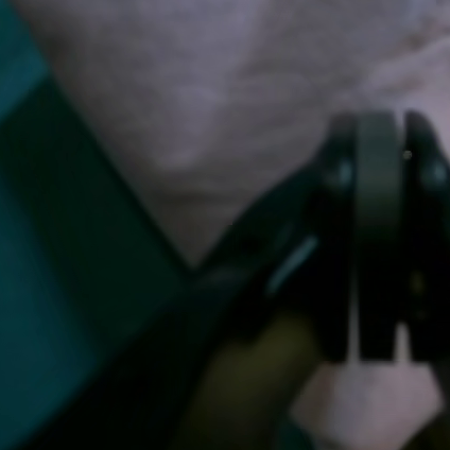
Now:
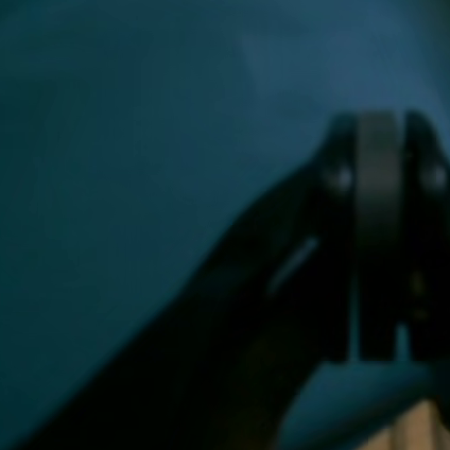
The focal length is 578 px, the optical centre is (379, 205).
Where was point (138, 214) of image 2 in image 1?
[38, 340]
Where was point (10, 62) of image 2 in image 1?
out of view
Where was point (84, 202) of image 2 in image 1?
out of view
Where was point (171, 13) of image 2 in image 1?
[56, 131]
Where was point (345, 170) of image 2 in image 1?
on the gripper
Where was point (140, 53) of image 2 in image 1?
[27, 175]
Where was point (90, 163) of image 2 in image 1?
out of view
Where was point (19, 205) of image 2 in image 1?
out of view
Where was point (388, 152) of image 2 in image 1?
on the gripper
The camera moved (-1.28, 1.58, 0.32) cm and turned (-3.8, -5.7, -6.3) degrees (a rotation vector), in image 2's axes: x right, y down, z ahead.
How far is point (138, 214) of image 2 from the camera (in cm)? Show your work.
In image 1: (38, 340)
Lens distortion: small
Without the rotation = (38, 340) rotated by (3.8, 5.7, 6.3) degrees = (105, 262)
Disparity in y = 262 − 214 = 48 px
Pixels from centre = 262 − 205 = 57 px
Depth = (focal length × move down − pixels from centre × move ahead) / disparity = (578 × 1.58 − 57 × 0.32) / 48 = (913.24 − 18.24) / 48 = 895 / 48 = 18.6 cm
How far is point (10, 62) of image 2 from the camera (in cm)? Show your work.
In image 1: out of view, so can't triangulate
Estimated depth ≈ 18.5 cm
